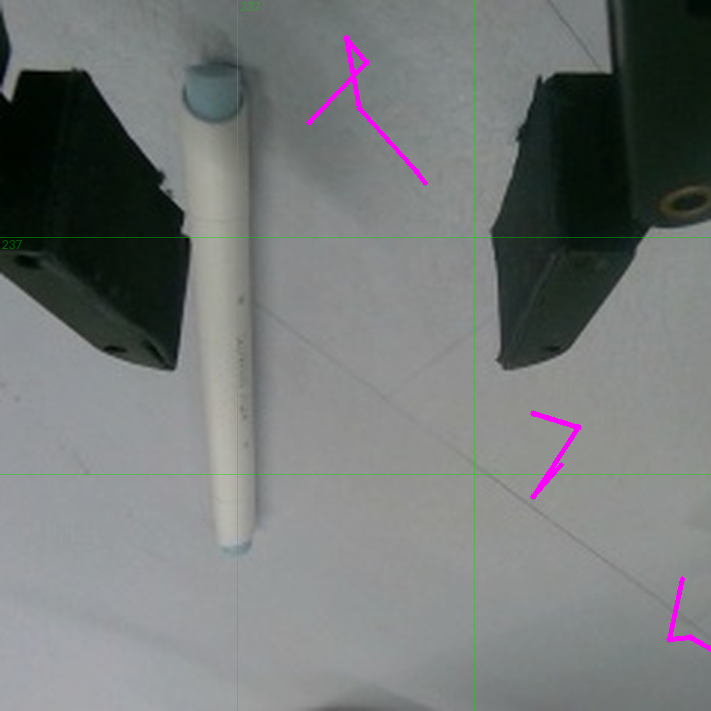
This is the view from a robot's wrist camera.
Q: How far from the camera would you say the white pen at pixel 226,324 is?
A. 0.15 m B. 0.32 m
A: A
